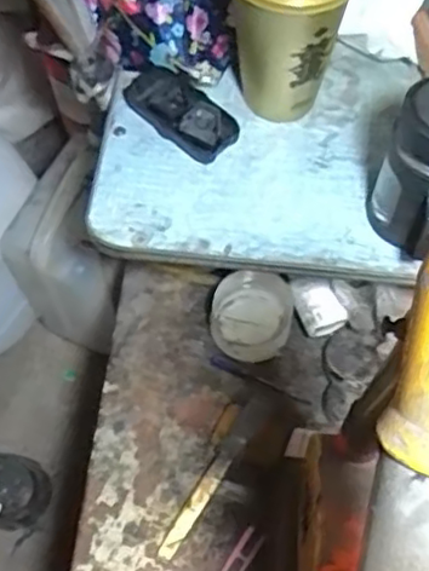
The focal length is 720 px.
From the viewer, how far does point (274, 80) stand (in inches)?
26.15

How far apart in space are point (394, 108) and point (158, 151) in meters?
0.23

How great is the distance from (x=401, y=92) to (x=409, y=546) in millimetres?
536

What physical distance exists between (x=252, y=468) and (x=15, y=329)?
54.7 centimetres

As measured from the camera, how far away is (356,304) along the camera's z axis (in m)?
0.76

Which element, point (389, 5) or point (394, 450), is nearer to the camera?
point (394, 450)

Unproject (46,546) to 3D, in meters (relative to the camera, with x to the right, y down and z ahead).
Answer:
(-0.253, 0.395, 1.081)

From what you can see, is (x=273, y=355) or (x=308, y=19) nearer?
(x=308, y=19)

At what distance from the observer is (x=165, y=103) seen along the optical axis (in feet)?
2.31

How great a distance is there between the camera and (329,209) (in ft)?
2.19

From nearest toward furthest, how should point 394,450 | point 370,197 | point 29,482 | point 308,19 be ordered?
point 394,450
point 308,19
point 370,197
point 29,482

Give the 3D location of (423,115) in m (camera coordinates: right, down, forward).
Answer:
(0.153, -0.123, 0.531)

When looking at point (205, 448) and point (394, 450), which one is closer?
point (394, 450)

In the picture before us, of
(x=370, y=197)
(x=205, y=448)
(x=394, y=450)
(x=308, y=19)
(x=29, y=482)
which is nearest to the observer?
(x=394, y=450)

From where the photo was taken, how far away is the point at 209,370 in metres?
0.80

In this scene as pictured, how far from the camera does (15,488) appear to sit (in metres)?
1.05

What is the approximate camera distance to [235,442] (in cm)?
74.1

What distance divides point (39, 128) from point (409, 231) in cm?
92.5

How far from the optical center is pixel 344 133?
28.01 inches

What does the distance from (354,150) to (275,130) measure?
79mm

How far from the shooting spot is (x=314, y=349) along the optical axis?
32.05 inches

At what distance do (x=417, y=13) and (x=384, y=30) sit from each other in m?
0.04

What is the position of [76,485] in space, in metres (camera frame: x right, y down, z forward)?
(-0.211, 0.309, 1.104)
